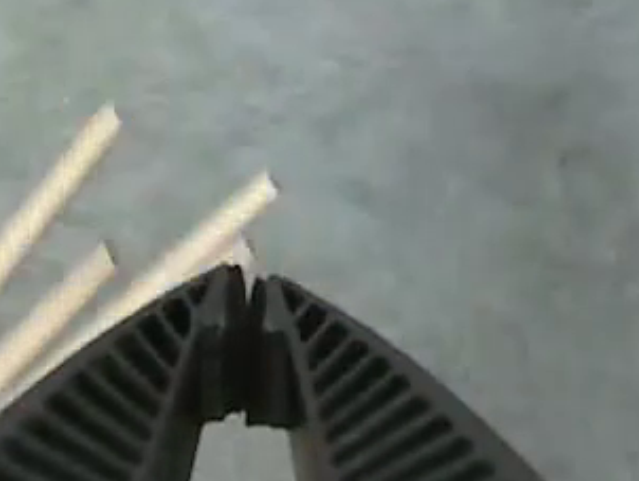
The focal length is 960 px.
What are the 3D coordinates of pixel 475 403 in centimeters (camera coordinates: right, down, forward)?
(4.8, 5.0, 30.3)

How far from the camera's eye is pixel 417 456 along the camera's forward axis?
0.10m

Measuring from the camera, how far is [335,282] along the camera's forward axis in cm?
30.7

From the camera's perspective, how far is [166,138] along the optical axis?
1.037 feet

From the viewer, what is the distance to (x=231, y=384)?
12.5cm

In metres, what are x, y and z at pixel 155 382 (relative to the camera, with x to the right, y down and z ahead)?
(-0.019, 0.016, 0.113)

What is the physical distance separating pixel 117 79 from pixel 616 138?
0.554ft

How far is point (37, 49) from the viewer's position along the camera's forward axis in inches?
12.67

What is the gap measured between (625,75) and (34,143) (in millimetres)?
200

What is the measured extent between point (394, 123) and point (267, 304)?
202 mm

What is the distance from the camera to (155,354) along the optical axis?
0.11 m

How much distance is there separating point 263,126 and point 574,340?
0.396ft

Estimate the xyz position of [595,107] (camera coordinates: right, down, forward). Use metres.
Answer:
(0.093, -0.045, 0.323)

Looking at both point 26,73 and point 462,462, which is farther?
point 26,73

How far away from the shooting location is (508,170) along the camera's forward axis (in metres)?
0.32

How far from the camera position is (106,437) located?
0.329ft

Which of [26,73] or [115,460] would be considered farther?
[26,73]

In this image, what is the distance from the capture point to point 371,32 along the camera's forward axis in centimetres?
32.7

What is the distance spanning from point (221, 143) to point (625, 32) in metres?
0.14

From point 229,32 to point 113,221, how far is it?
7.6 cm
